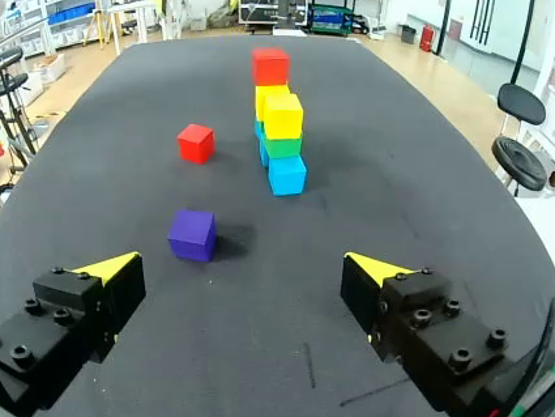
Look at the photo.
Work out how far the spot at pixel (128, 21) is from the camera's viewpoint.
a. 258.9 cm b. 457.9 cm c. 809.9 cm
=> a. 258.9 cm
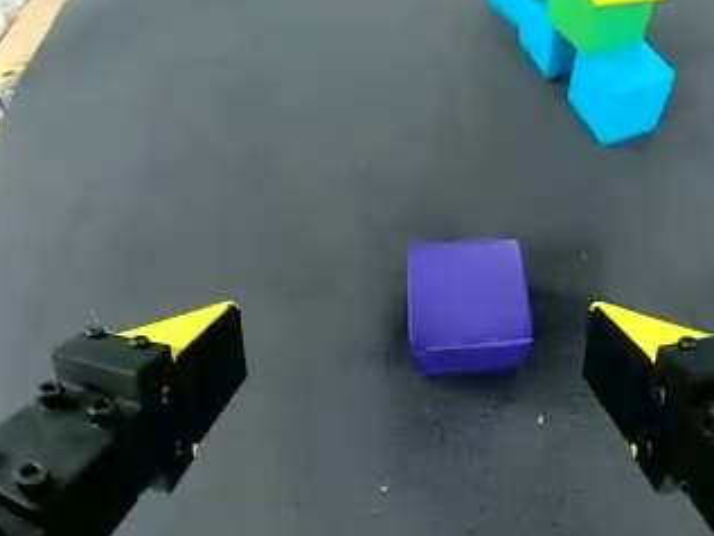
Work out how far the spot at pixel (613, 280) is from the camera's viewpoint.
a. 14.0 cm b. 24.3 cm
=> a. 14.0 cm
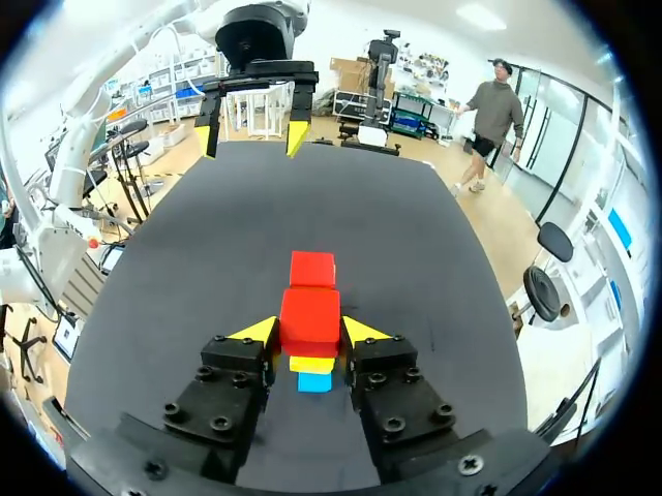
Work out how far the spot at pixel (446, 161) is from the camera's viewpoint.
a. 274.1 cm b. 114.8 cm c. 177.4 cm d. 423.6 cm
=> a. 274.1 cm
